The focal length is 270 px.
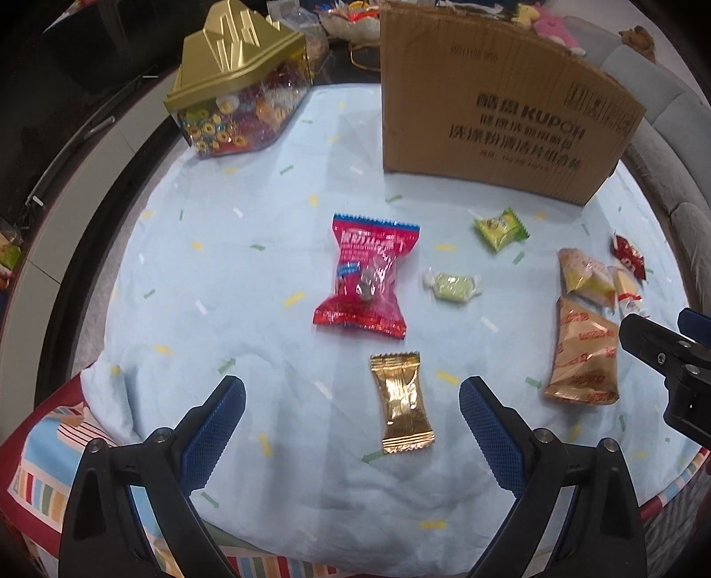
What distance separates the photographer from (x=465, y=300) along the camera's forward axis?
0.554ft

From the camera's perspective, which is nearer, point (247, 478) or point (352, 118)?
point (247, 478)

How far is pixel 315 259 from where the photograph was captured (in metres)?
0.20

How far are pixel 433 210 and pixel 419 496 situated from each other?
20.6 cm

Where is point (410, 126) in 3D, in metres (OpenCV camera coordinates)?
(0.045, -0.135, 0.176)

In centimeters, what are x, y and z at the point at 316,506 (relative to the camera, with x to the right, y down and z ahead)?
(-2.1, 12.1, 12.9)

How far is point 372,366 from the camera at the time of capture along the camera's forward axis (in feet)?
0.52

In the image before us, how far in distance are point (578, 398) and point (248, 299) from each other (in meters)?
0.23

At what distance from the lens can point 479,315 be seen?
17.0cm

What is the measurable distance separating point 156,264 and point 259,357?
0.484 feet

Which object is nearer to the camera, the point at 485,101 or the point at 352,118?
the point at 485,101

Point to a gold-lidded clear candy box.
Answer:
(240, 84)

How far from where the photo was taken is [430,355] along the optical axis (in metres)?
0.16

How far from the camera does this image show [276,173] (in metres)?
0.24

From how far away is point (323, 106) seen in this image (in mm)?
292

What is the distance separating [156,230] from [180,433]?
249 millimetres

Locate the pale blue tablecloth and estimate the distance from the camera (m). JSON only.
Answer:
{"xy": [221, 276], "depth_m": 0.195}

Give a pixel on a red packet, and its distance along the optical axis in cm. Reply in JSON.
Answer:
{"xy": [366, 277], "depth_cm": 15.7}

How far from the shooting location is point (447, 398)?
15.1cm

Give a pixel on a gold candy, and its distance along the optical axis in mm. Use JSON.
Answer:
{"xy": [402, 402], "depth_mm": 148}
